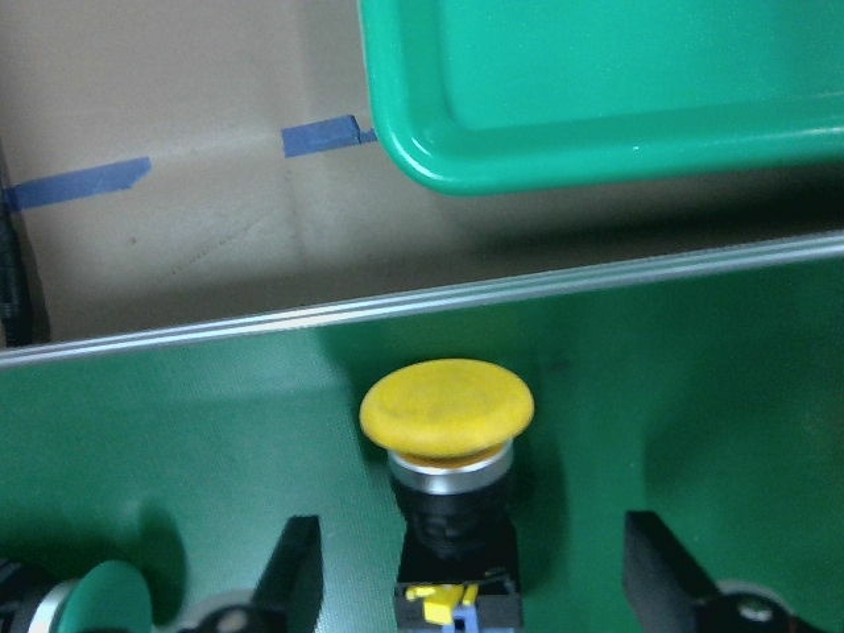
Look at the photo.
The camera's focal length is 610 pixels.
| the yellow button near (450, 408) major axis length | 4.2 centimeters. |
